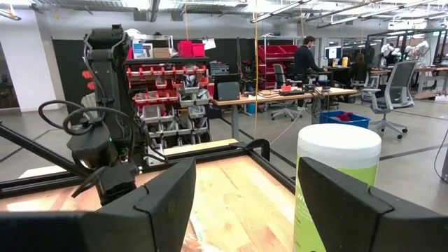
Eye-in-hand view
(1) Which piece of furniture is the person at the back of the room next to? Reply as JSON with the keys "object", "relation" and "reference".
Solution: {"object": "person", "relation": "next to", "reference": "desk"}
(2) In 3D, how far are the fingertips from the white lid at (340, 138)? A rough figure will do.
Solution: 24 cm
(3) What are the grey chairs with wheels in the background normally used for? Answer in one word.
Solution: Sitting
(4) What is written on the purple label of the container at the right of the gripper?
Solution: The label on that container is green, not purple.
